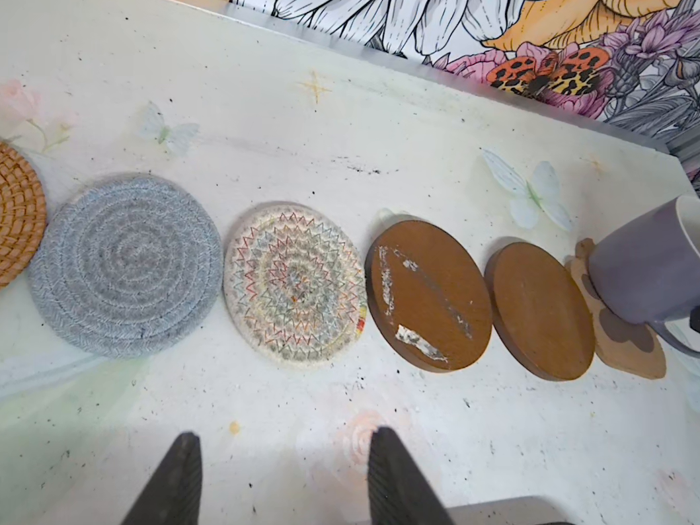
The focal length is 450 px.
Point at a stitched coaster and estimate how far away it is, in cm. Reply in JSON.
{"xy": [125, 266], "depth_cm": 26.2}
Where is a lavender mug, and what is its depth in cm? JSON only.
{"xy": [671, 261], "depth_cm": 36.0}
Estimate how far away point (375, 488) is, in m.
0.090
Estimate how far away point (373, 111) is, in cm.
41.9
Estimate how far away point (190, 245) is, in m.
0.283
